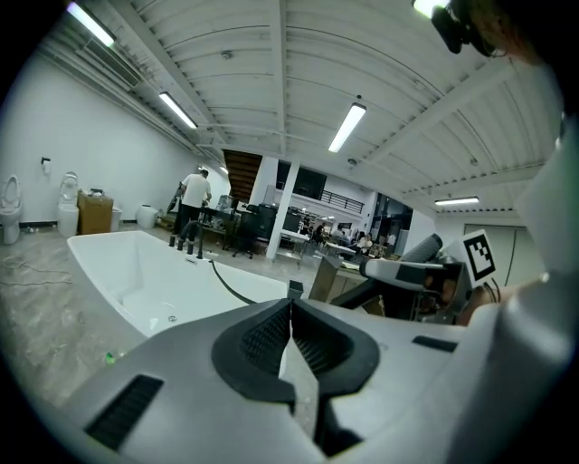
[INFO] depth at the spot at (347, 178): 363.2 cm
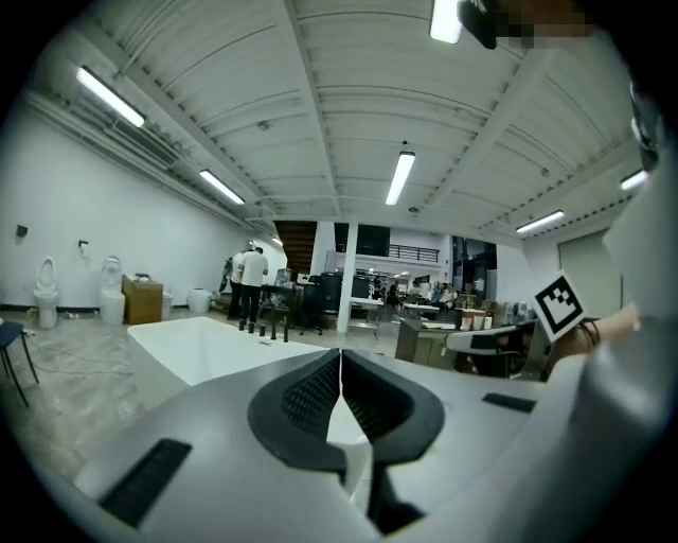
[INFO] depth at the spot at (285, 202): 377.7 cm
